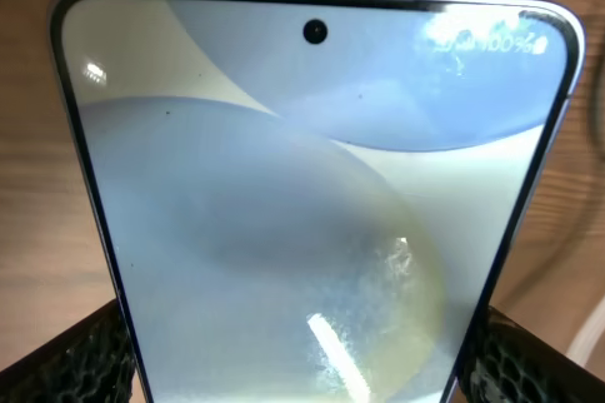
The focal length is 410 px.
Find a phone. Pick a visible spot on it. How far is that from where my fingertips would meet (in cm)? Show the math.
Where the fingertips would meet: at (303, 322), depth ≈ 9.5 cm
Phone: at (313, 125), depth ≈ 6.4 cm
Forward = object depth − fingertip depth = 6.4 − 9.5 = -3.1 cm
Right of the fingertips ≈ 0.2 cm
Down from the fingertips ≈ -4.2 cm
Distance = √(forward² + right² + down²) = √((-3.1)² + 0.2² + (-4.2)²) = 5.2 cm
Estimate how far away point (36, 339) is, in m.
0.224
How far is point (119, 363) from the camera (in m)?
0.083
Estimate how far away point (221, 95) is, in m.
0.062
